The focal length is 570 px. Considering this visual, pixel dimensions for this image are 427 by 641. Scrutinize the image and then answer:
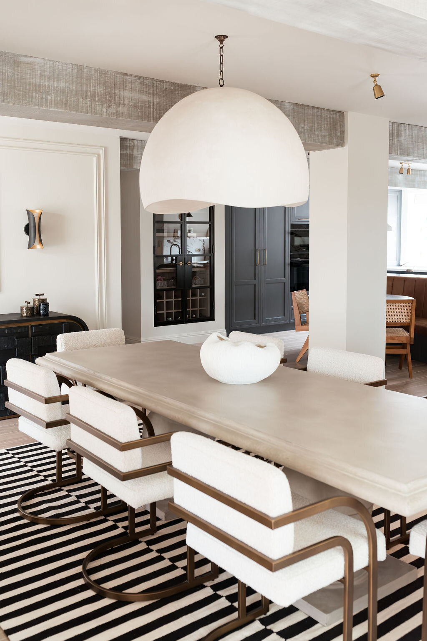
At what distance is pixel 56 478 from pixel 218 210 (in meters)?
5.09

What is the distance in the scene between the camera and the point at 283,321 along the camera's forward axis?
8.84m

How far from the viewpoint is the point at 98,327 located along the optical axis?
233 inches

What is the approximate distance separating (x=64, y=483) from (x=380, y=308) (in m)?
3.12

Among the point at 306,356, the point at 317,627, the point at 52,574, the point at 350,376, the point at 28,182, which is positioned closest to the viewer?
the point at 317,627

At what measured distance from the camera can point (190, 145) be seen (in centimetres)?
214

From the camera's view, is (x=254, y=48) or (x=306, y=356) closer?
(x=254, y=48)

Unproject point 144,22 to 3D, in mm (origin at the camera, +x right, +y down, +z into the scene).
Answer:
(-324, -1400, 2674)

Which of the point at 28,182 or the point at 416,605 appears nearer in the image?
the point at 416,605

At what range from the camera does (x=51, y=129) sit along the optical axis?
5371mm

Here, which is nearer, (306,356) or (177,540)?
(177,540)

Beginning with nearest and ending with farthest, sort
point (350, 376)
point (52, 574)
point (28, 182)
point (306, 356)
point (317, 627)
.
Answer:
1. point (317, 627)
2. point (52, 574)
3. point (350, 376)
4. point (28, 182)
5. point (306, 356)

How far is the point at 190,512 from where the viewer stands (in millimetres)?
1696

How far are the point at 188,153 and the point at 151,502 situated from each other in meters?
1.33

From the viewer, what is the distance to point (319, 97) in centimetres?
408

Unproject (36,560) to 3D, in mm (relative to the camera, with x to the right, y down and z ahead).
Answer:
(-752, 1017, 2416)

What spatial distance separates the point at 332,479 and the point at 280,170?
3.85 feet

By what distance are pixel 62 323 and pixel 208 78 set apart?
2350mm

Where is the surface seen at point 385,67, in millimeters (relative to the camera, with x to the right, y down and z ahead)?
(1026, -1513, 3408)

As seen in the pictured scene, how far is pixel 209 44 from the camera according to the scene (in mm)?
2988

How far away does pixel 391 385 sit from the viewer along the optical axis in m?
5.45

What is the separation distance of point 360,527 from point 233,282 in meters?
6.58

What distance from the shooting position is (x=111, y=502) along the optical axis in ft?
9.89
